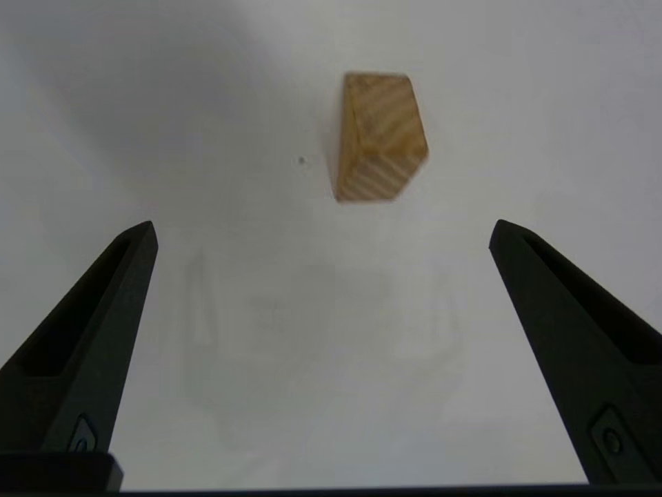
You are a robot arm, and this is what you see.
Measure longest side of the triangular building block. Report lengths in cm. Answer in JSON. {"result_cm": 4.8}
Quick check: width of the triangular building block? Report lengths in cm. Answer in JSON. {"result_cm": 3.2}
